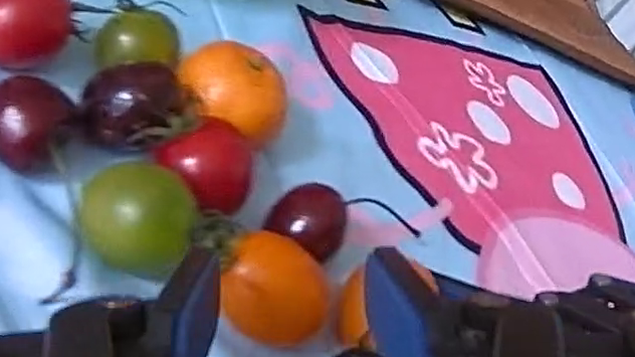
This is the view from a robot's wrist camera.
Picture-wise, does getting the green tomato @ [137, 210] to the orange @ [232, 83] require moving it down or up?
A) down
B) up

B)

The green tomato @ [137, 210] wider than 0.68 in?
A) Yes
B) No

A)

